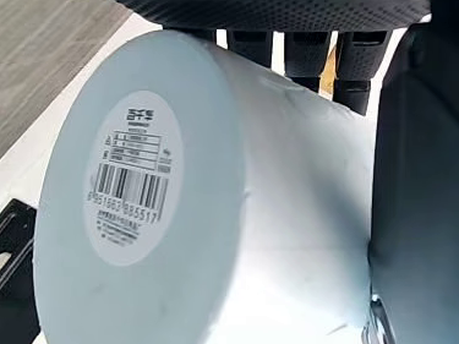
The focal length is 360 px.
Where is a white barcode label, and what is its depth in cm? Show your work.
Pixel: (136, 163)
Edges: (128, 264), (141, 92)
Span in the image = √((141 - 128)² + (264 - 92)²) = 172 px
True span ≈ 3.3 cm
Depth = focal length × true span / span in the image = 360 × 3.3 / 172 = 6.9 cm
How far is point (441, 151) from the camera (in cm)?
4.8
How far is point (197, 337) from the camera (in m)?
0.050
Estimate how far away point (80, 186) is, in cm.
8.2
